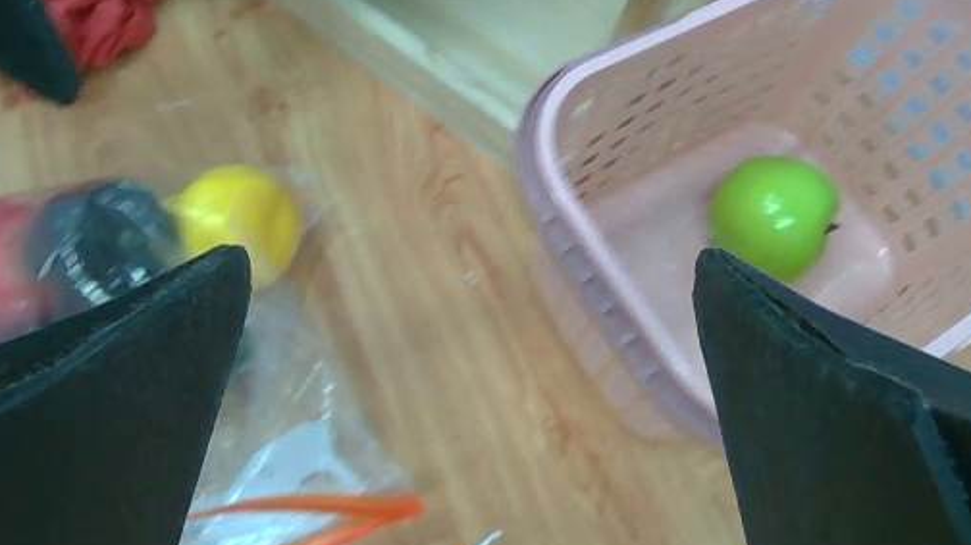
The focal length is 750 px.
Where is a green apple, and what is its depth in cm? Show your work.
Pixel: (773, 210)
Endpoints: (722, 181), (825, 238)
Apparent size = √((825 - 722)² + (238 - 181)²) = 118 px
Actual size ≈ 6.9 cm
Depth = focal length × actual size / apparent size = 750 × 6.9 / 118 = 43.9 cm
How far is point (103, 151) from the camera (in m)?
0.493
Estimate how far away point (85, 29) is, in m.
0.494
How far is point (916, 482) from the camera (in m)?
0.072
